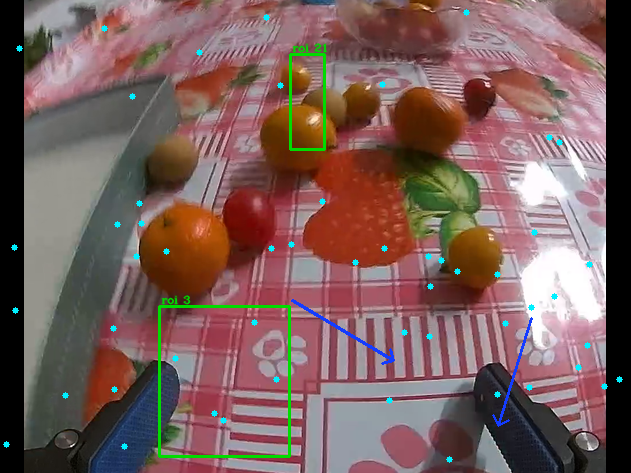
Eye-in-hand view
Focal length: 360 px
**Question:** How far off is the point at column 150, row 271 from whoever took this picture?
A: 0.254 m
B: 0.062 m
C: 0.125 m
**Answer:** C

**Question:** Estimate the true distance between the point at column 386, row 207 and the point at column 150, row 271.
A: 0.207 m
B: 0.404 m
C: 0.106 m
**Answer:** C

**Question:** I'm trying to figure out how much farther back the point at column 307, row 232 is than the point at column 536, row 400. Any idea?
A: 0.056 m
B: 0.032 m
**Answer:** A

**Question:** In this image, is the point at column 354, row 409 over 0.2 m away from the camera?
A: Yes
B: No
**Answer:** B

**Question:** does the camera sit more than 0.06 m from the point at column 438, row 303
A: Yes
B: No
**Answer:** A

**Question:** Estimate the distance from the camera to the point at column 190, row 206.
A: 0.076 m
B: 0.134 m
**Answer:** B

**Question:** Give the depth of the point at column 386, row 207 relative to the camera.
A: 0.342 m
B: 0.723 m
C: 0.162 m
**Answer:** C

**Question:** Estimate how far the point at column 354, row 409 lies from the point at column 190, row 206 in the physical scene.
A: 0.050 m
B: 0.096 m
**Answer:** B

